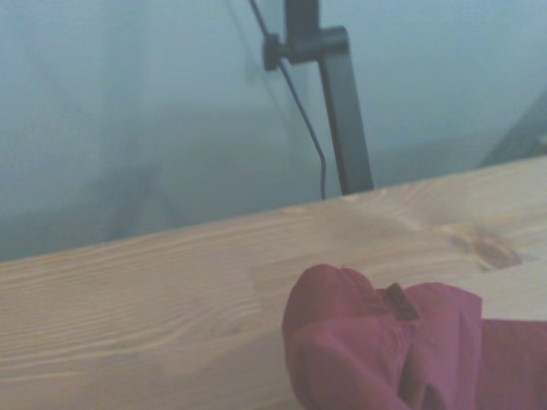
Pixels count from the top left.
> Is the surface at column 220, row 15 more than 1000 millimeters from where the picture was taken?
no
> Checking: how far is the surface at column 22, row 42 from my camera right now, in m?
approx. 0.556 meters
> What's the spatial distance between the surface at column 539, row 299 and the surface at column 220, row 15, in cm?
approx. 43.8 centimeters
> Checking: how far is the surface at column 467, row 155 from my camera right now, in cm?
approx. 102.9 centimeters
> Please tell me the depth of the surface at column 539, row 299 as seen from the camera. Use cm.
approx. 37.0 centimeters
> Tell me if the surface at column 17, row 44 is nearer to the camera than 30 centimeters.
no
